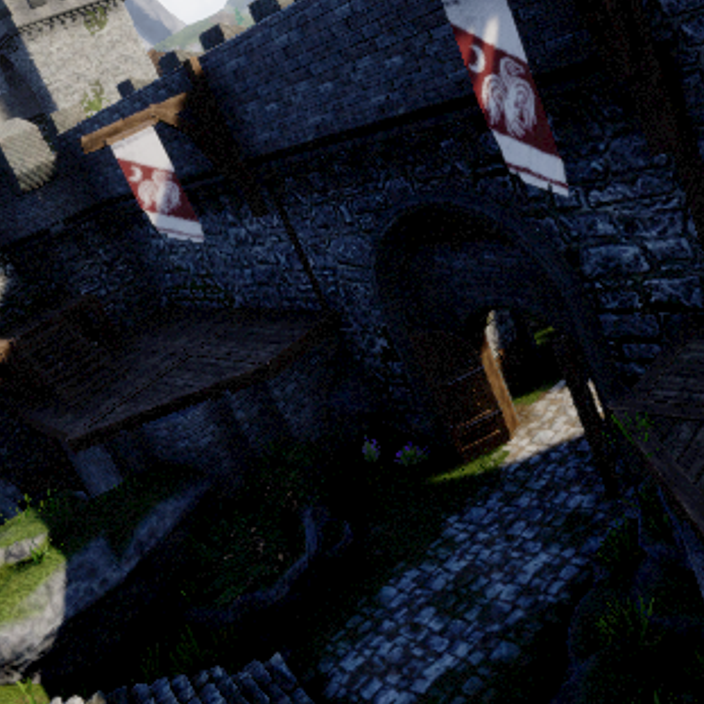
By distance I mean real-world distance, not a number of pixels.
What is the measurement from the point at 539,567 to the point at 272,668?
506 centimetres

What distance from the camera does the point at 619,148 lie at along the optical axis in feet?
35.6

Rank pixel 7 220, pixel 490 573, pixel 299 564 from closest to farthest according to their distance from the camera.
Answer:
pixel 490 573 < pixel 299 564 < pixel 7 220

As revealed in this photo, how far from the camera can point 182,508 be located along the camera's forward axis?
53.9 feet

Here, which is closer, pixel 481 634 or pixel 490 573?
pixel 481 634

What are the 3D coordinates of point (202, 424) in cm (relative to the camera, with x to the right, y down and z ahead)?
(-358, 161, 1740)

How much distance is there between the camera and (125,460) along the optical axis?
18.8m

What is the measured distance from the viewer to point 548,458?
16.9 m

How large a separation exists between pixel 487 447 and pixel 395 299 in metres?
4.19

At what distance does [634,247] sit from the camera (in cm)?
1171

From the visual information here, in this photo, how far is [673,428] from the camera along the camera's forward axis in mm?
9707

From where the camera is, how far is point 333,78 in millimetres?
13205

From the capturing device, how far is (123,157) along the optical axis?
1455 centimetres

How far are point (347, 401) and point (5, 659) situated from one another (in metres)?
9.15

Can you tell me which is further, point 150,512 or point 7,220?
point 7,220

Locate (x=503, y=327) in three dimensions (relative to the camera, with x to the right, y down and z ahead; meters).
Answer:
(3.99, -0.80, 19.66)

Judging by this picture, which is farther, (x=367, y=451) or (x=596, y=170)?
(x=367, y=451)

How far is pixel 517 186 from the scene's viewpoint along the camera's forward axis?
12504mm

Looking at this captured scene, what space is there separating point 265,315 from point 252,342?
1736 millimetres

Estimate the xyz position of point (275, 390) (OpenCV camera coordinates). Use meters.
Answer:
(-1.91, 0.82, 17.84)

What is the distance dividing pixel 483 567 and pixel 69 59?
54.6 meters

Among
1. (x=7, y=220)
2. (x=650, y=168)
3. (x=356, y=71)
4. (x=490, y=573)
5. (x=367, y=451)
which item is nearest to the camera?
(x=650, y=168)

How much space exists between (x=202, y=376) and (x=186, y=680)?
7.29 metres
